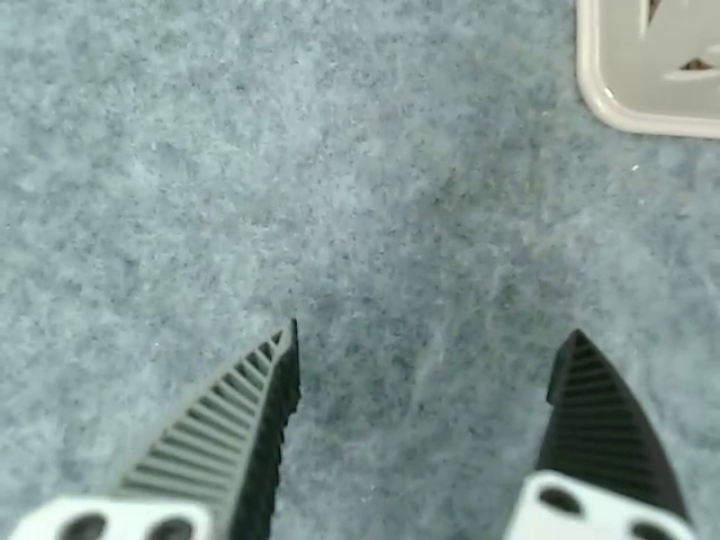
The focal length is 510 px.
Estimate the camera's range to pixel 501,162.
16.5 cm.
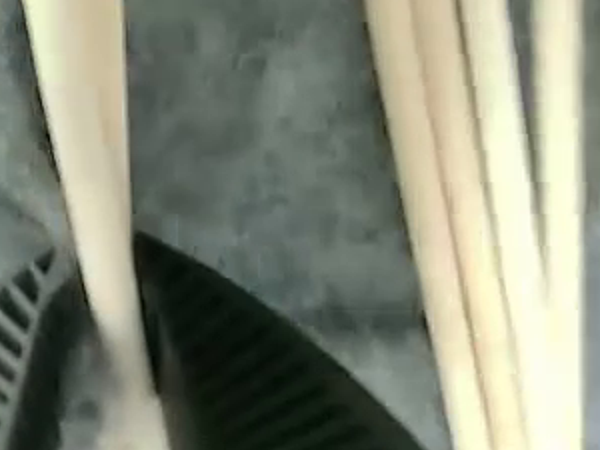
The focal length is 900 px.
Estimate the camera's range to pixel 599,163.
14.3 cm.
